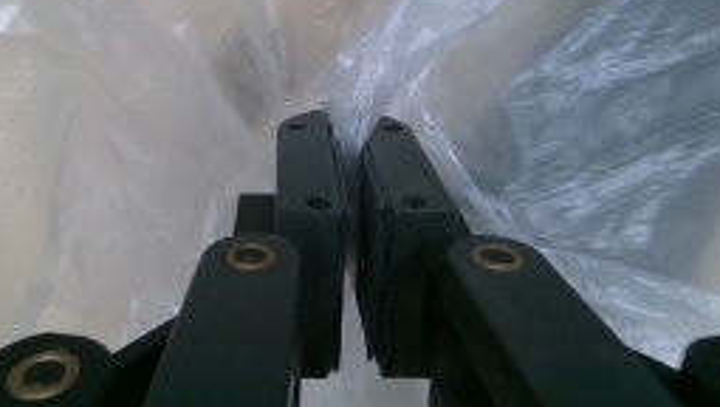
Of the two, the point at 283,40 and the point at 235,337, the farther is the point at 283,40.
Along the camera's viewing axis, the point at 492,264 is 3.0 inches out.
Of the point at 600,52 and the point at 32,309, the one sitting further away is the point at 600,52.
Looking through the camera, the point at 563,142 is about 6.5 inches away.
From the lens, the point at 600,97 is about 6.7 inches away.
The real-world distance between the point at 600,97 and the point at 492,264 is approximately 4.3 inches.
